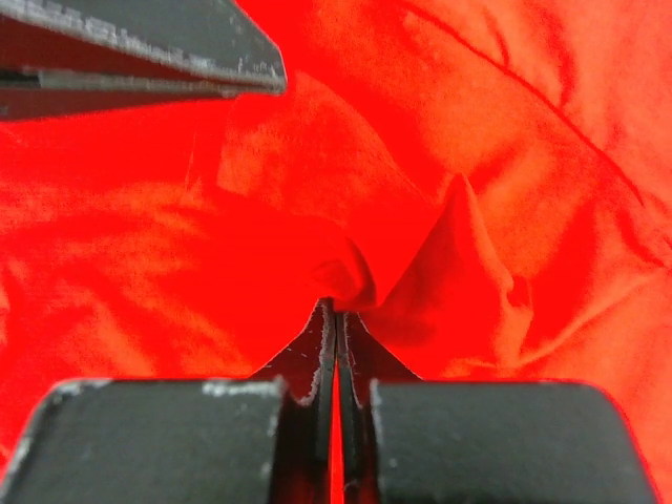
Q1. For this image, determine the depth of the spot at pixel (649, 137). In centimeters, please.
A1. The camera is 14.7 centimeters from the spot at pixel (649, 137).

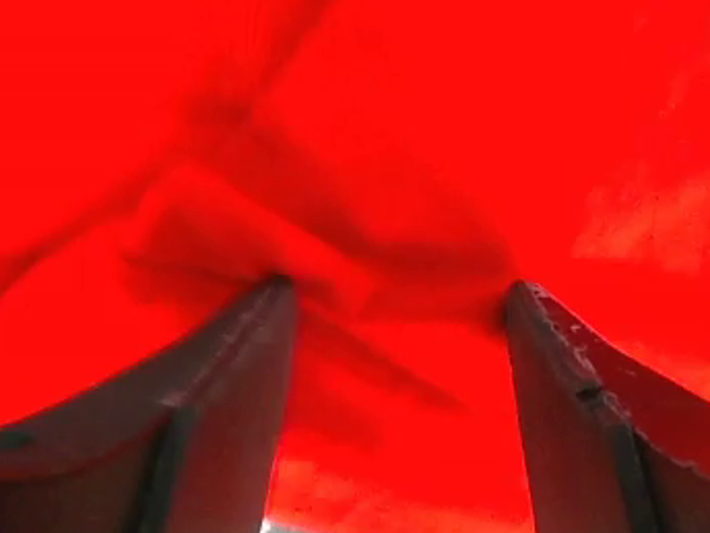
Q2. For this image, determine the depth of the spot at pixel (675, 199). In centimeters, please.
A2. The camera is 14.7 centimeters from the spot at pixel (675, 199).

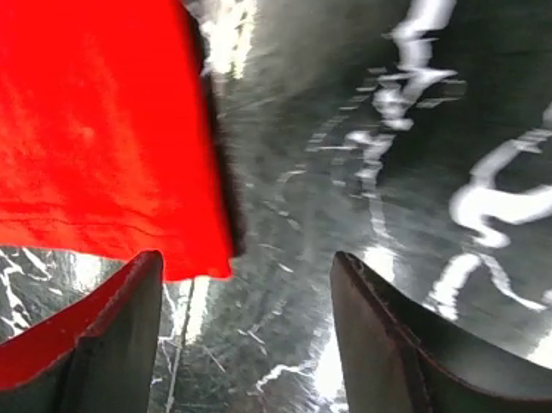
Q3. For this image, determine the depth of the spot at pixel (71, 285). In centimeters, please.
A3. The camera is 23.4 centimeters from the spot at pixel (71, 285).

